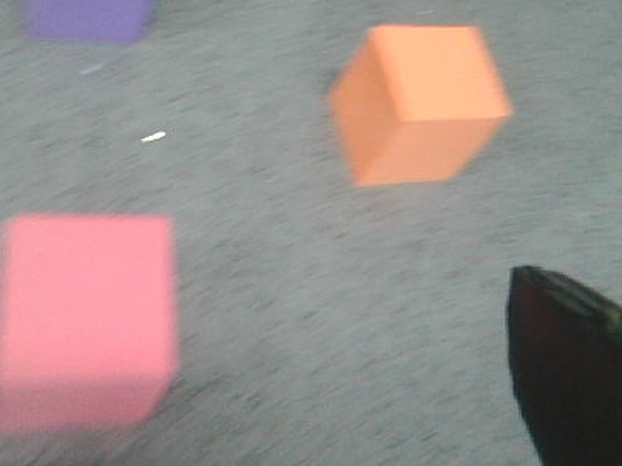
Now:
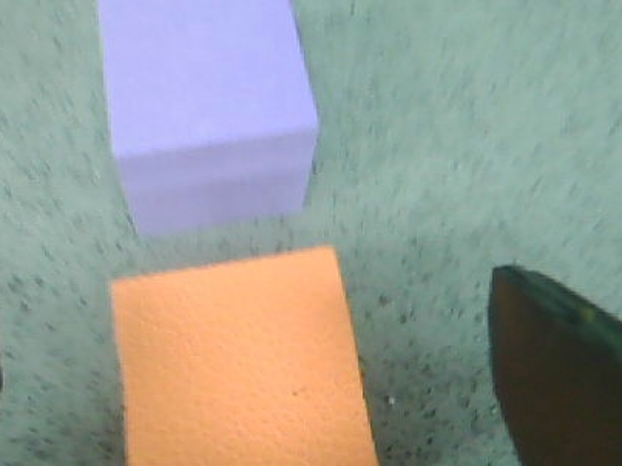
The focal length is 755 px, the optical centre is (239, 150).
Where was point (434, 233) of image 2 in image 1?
[211, 69]
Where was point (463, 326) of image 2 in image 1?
[220, 118]
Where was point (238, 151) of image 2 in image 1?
out of view
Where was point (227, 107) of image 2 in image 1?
out of view
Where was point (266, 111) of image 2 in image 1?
out of view
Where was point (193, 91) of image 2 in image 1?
out of view
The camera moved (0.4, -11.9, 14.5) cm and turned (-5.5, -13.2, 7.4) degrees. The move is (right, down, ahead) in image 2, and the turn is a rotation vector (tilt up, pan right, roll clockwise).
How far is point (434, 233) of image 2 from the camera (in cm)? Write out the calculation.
Match in image 1: (211, 69)
Lens distortion: small
With the camera's turn undone = (211, 69) rotated by (5.5, 13.2, -7.4) degrees = (372, -14)
Shift in y = -14 - 233 = -247 px
Pixels from centre = -14 - 150 = -164 px
Depth = (focal length × move down - pixels from centre × move ahead) / shift = (755 × (-11.9) - (-164) × 14.5) / (-247) = (-8984.5 - (-2378)) / (-247) = -6606.5 / (-247) = 26.7 cm
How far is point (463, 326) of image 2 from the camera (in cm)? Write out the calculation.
Match in image 1: (220, 118)
Lens distortion: small
With the camera's turn undone = (220, 118) rotated by (5.5, 13.2, -7.4) degrees = (387, 35)
Shift in y = 35 - 326 = -291 px
Pixels from centre = 35 - 150 = -115 px
Depth = (focal length × move down - pixels from centre × move ahead) / shift = (755 × (-11.9) - (-115) × 14.5) / (-291) = (-8984.5 - (-1667.5)) / (-291) = -7317 / (-291) = 25.1 cm
